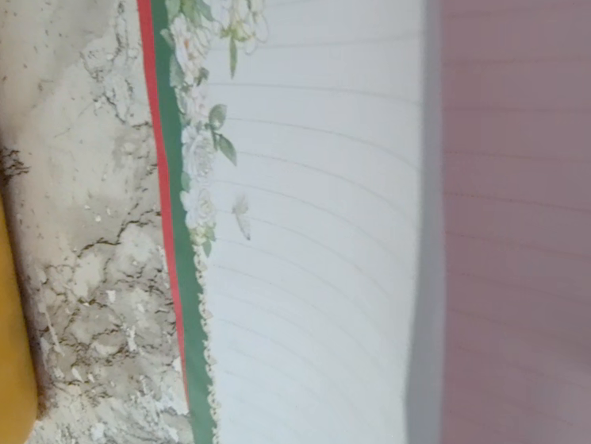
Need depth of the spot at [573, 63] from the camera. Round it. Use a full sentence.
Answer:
Seen from the camera, the spot at [573, 63] lies at a depth of 0.09 meters.
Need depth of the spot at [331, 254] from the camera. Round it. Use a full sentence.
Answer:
Seen from the camera, the spot at [331, 254] lies at a depth of 0.15 meters.
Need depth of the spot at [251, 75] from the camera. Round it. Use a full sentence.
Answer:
Seen from the camera, the spot at [251, 75] lies at a depth of 0.16 meters.
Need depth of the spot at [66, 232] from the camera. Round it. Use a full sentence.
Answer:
Seen from the camera, the spot at [66, 232] lies at a depth of 0.26 meters.
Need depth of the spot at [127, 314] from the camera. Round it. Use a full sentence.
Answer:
Seen from the camera, the spot at [127, 314] lies at a depth of 0.24 meters.
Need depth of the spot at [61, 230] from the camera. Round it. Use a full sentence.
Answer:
Seen from the camera, the spot at [61, 230] lies at a depth of 0.27 meters.
